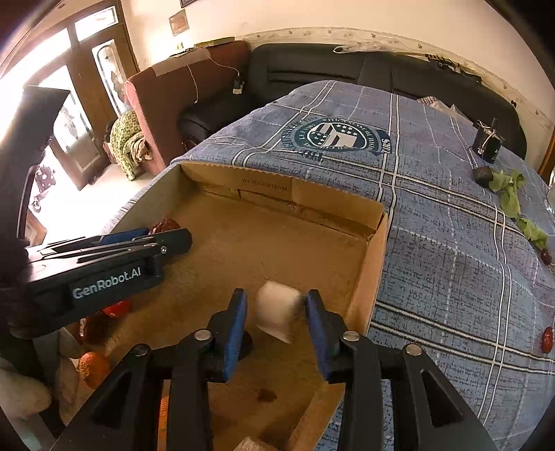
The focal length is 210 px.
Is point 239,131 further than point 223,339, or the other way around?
point 239,131

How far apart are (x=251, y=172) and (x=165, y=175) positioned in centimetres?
9.3

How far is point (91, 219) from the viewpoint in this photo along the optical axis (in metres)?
1.51

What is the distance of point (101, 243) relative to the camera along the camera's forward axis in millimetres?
124

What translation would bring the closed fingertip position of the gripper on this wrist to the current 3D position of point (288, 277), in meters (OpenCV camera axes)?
(0.009, -0.010, 0.020)

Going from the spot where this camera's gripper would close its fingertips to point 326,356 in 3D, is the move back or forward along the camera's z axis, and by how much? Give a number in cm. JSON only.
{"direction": "back", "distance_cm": 6.1}

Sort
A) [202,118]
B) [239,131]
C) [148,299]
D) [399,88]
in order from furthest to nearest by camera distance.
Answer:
[202,118], [399,88], [239,131], [148,299]

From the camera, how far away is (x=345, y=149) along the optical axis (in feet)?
0.79

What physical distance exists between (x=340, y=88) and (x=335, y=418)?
1.810ft

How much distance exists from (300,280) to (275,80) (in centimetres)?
142.7

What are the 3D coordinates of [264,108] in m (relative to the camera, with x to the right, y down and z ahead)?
(-0.017, -0.238, 0.335)

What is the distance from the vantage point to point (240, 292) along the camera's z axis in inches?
4.36

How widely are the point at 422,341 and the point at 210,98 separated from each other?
1.54 metres

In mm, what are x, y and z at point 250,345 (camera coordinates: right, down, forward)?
(-14, 65, 119)

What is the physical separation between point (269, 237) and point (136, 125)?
6.344ft

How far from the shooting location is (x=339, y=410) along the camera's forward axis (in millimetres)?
95

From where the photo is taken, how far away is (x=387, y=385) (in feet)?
0.32

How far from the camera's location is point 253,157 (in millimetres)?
221

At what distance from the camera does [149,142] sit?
45.72 inches

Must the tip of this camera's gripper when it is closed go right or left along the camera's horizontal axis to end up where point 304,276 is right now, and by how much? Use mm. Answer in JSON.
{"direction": "right", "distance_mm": 20}

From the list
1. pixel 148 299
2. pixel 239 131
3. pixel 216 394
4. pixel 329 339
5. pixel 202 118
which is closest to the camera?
pixel 329 339

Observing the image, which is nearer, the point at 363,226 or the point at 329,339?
the point at 329,339

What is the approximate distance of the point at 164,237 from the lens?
125 mm

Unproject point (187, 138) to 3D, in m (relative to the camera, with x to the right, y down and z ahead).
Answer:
(-0.567, -0.661, 1.203)

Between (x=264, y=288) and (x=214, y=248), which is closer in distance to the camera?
(x=264, y=288)

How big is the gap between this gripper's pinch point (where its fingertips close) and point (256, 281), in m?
0.03

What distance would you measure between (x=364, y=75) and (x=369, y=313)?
1.23 m
